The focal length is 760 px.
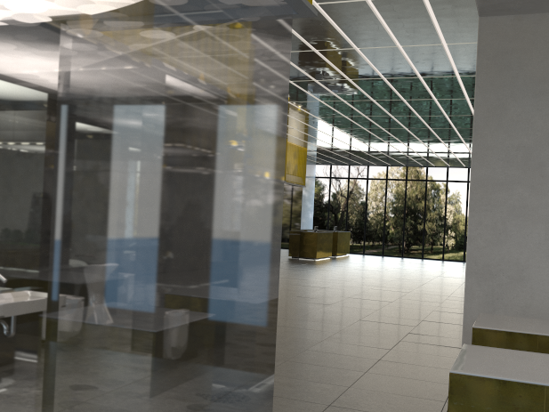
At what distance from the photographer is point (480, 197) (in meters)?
12.0

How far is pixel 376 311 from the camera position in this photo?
1978 centimetres

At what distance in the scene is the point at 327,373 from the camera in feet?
37.5

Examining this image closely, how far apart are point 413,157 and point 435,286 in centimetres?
1613

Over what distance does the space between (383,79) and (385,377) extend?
35.4 feet

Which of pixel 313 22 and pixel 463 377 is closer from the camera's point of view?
pixel 463 377

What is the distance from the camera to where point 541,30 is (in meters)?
11.8

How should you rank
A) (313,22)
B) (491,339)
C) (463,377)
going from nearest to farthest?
(463,377), (491,339), (313,22)

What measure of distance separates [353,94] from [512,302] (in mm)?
12113

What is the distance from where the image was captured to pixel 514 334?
8877 millimetres

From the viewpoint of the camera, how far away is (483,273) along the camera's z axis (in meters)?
12.0

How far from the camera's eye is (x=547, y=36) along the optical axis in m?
11.8

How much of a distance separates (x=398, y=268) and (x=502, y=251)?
2758 centimetres

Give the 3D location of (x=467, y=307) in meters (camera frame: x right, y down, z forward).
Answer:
(2.79, 1.51, 12.01)

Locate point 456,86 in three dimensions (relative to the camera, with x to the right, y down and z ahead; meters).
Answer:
(4.68, -3.12, 21.27)

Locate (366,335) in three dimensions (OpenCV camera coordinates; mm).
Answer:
(1748, 2554, 15635)

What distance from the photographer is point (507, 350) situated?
742 centimetres

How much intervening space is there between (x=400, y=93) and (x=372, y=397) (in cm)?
1389

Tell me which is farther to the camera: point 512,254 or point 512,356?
point 512,254

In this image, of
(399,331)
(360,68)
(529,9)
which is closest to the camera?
(529,9)

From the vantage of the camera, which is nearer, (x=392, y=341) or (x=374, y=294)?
(x=392, y=341)

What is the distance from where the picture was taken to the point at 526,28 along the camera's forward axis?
11.9 m

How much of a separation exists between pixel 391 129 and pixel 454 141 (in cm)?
471
